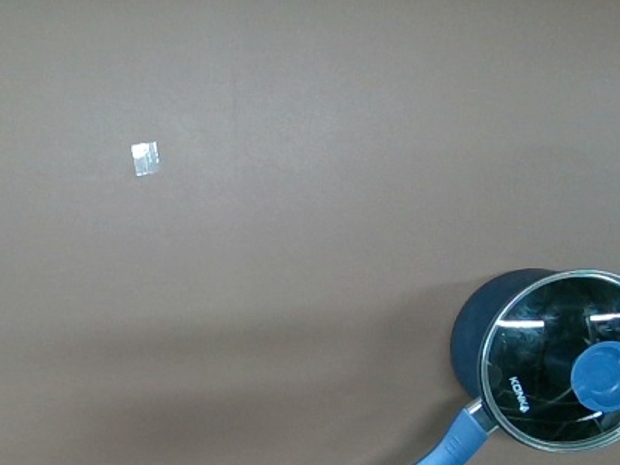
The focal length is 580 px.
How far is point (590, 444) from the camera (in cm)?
53.5
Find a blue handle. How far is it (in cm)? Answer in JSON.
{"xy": [467, 435], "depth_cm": 53.7}
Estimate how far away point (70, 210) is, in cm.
58.0
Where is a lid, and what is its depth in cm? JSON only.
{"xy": [573, 368], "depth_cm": 48.2}
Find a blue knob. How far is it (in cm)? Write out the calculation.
Location: (605, 376)
Edges: (593, 345), (619, 408)
Size in the image = sqrt((619 - 593)**2 + (408 - 345)**2) = 68 px
Actual size ~ 5.9 cm
Depth = focal length * actual size / size in the image = 580 * 5.9 / 68 = 50.3 cm
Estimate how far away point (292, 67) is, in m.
0.558
